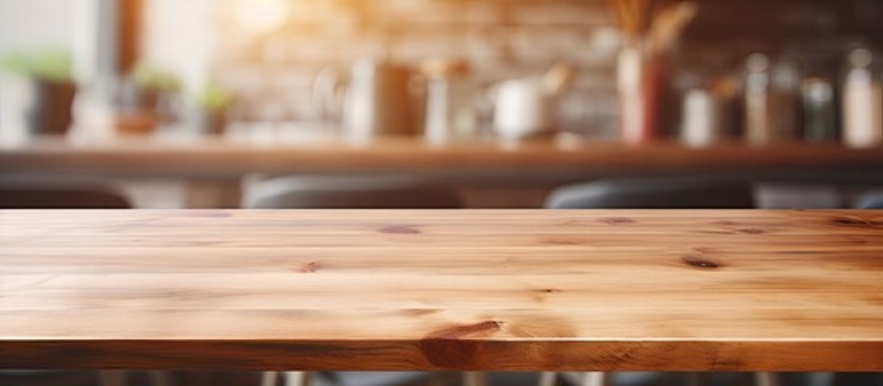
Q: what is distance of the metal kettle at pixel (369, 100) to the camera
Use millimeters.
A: It's roughly 2814 mm from the lens.
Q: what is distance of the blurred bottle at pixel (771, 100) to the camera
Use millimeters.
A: It's roughly 3052 mm from the lens.
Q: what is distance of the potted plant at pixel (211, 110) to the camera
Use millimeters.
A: It's roughly 3054 mm from the lens.
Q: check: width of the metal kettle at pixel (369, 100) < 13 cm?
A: no
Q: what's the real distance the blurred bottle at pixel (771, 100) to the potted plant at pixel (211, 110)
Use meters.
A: The distance is about 1.367 m.
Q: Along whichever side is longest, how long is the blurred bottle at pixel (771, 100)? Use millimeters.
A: Roughly 210 mm.
